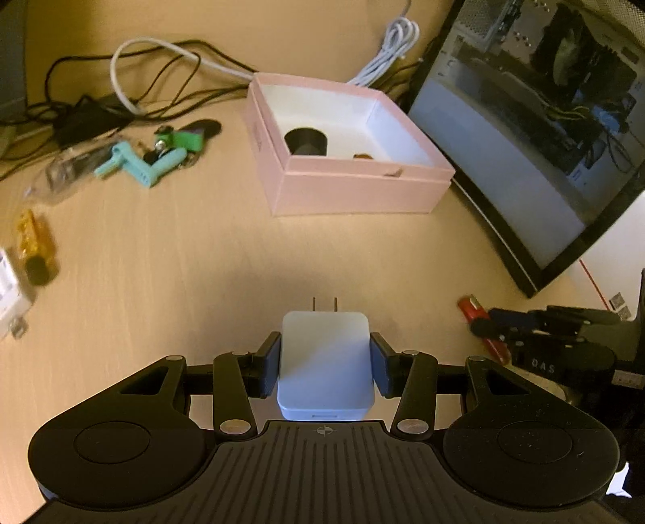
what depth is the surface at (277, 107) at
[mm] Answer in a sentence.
The surface at (277, 107) sits about 369 millimetres away.

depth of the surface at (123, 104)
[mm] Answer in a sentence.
The surface at (123, 104) sits about 270 millimetres away.

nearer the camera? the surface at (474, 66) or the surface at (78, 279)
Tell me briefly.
The surface at (78, 279), by the look of it.

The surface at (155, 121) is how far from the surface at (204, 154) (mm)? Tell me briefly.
Roughly 100 millimetres.

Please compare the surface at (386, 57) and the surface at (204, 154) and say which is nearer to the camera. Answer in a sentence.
The surface at (204, 154) is nearer.

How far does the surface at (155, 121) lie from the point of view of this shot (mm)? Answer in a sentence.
It's 306 millimetres away.

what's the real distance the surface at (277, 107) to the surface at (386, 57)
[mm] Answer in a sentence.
I get 201 millimetres.

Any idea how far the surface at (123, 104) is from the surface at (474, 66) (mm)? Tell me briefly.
roughly 471 millimetres

